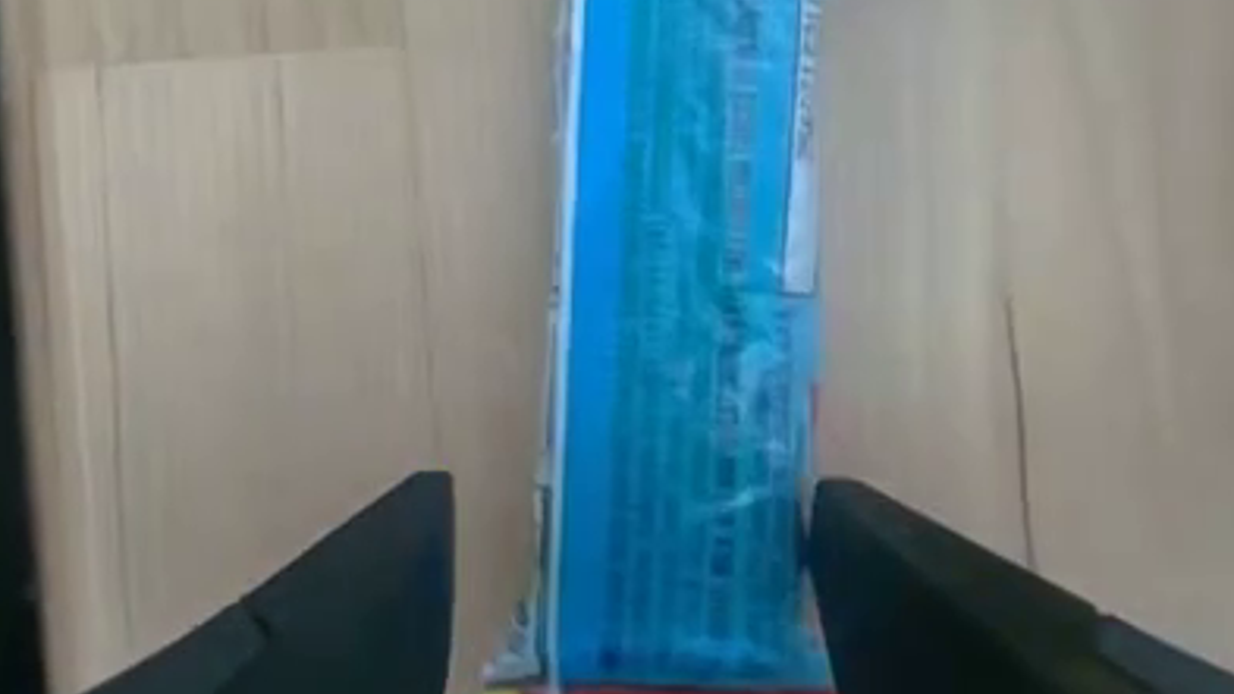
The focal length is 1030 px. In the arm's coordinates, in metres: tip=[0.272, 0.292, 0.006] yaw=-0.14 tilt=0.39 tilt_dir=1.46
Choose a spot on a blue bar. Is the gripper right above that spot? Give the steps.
Blue bar: at (682, 271)
Where the gripper would land: (642, 538)
Gap right in the image ≈ 0.003 m
Gap up in the image ≈ 0.028 m
Image right, in the arm's axes = (cos(yaw), sin(yaw)) = (cos(-0.14), sin(-0.14)) = (0.990, -0.140)
Image up, in the arm's axes = (-sin(yaw), cos(yaw)) = (0.140, 0.990)
Move = gap right × image right + gap up × image up = 0.003 × (0.990, -0.140) + 0.028 × (0.140, 0.990) = (0.007, 0.027) m
Target = tip + move = (0.272, 0.292) + (0.007, 0.027) = (0.279, 0.319) m
Distance to move = √(0.007² + 0.027²) = 0.028 m
Lined up (within 0.02 m)? 0.028 ≥ 0.02, so no
